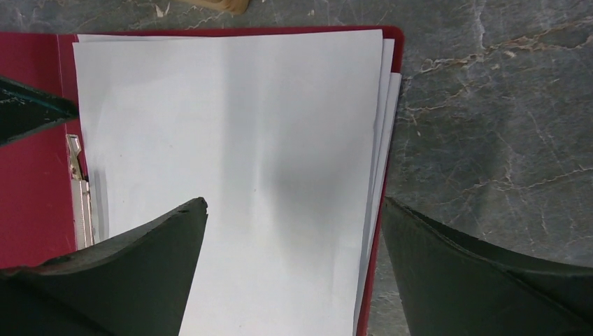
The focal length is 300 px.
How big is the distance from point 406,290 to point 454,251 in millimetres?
43

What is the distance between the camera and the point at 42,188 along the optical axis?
0.271 m

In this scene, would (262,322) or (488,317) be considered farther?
(262,322)

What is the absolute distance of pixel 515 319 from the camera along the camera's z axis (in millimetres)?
60

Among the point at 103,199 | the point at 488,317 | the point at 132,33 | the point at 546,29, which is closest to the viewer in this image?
the point at 488,317

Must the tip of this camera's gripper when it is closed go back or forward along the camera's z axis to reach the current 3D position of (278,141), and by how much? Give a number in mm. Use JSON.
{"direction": "forward", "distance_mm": 30}

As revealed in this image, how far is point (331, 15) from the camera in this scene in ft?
0.518

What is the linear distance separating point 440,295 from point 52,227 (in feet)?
1.070

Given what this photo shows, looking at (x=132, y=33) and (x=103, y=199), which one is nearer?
(x=132, y=33)

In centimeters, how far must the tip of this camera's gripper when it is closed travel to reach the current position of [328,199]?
3.3

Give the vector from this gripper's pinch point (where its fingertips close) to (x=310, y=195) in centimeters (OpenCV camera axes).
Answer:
(1.0, -0.2, 2.9)

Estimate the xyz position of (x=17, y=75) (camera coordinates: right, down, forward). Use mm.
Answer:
(-236, -80, 255)

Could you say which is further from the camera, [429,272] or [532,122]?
[532,122]

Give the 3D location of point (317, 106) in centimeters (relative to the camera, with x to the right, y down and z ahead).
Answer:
(1.3, -3.5, 16.8)

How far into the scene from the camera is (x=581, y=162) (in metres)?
0.131

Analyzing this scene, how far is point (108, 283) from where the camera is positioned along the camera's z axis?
72 mm

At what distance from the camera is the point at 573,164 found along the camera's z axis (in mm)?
132

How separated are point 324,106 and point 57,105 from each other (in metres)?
0.194

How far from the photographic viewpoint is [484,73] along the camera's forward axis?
138 mm

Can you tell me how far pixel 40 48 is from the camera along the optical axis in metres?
0.241

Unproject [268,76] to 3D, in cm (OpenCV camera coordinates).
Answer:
(-1.5, -5.3, 17.4)

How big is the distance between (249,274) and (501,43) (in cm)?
19.1

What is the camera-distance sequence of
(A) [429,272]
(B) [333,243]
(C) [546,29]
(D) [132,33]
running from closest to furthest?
1. (A) [429,272]
2. (C) [546,29]
3. (B) [333,243]
4. (D) [132,33]

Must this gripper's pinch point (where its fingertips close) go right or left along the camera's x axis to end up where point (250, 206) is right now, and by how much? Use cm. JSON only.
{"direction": "left", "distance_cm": 2.7}

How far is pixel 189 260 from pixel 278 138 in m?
0.085

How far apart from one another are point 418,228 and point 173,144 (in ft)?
0.547

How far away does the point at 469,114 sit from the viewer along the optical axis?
143mm
